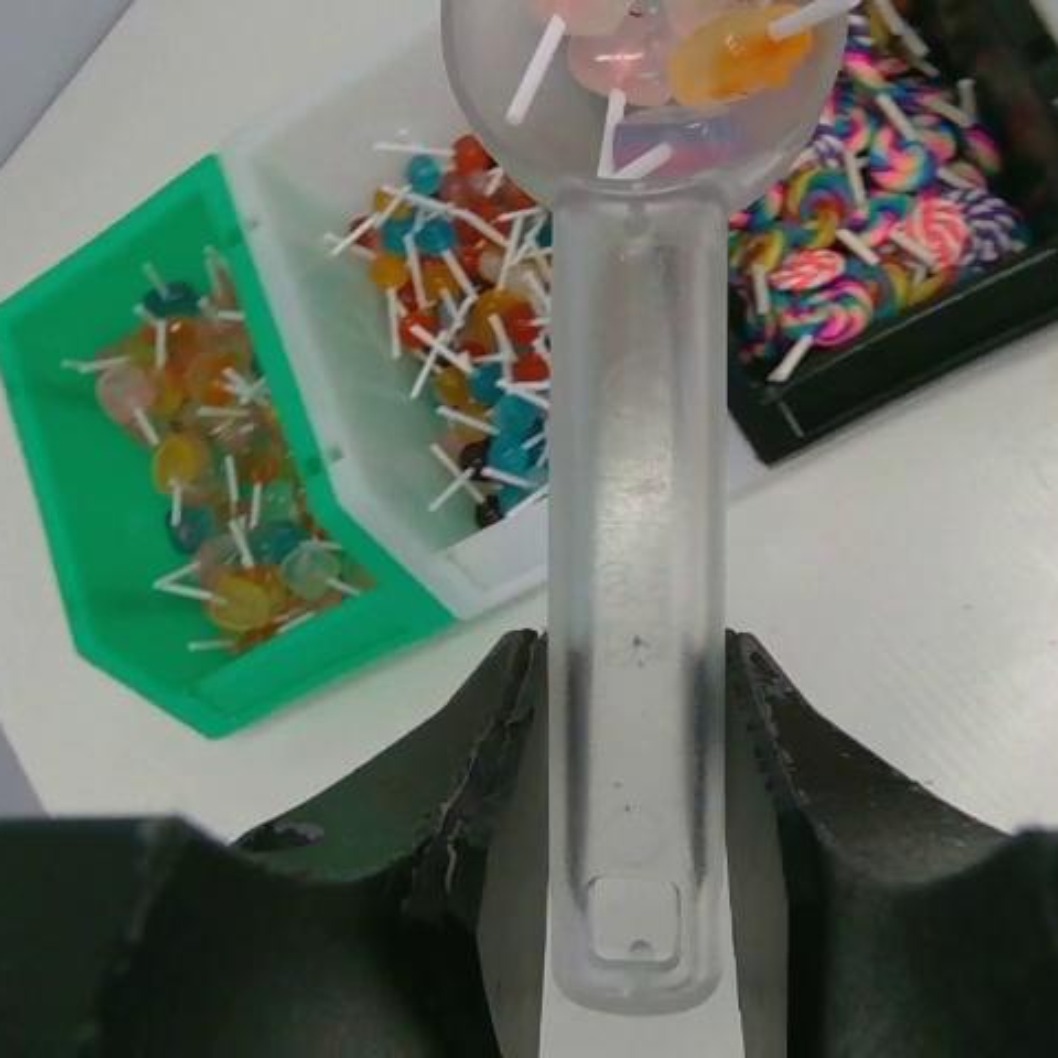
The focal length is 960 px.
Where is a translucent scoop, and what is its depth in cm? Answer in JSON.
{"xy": [644, 175], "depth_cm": 13.5}
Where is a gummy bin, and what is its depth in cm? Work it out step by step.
Position in the image: (137, 627)
Opposite edges: (71, 257), (295, 694)
Apparent size = sqrt((295 - 71)**2 + (694 - 257)**2) = 491 px
Real size ~ 18.7 cm
Distance from the camera = focal length * real size / apparent size = 960 * 18.7 / 491 = 36.6 cm
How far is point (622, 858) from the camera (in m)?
0.129
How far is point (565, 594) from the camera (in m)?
0.133
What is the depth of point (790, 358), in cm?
29.7
